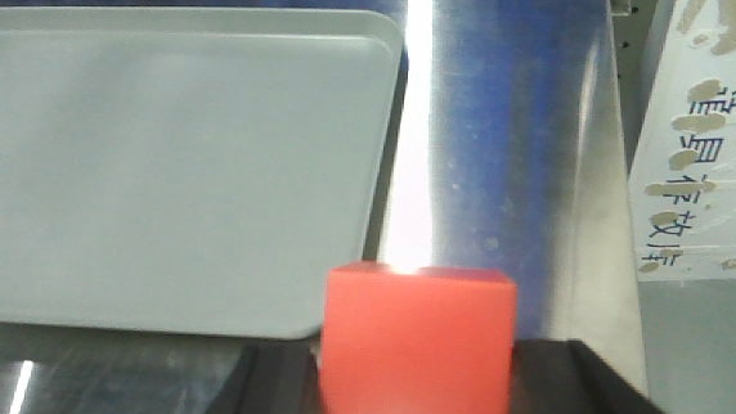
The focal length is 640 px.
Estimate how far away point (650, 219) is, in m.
1.034
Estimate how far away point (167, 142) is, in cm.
39.0
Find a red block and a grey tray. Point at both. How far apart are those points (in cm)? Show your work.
Red block: at (416, 354), depth ≈ 10.6 cm
Grey tray: at (189, 151), depth ≈ 38.4 cm
Gap in the image plane ≈ 14.5 cm
Depth gap = 38.4 - 10.6 = 27.8 cm
Distance = √(gap in the image plane² + depth gap²) = √(14.5² + 27.8²) = 31.4 cm
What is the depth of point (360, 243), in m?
0.320
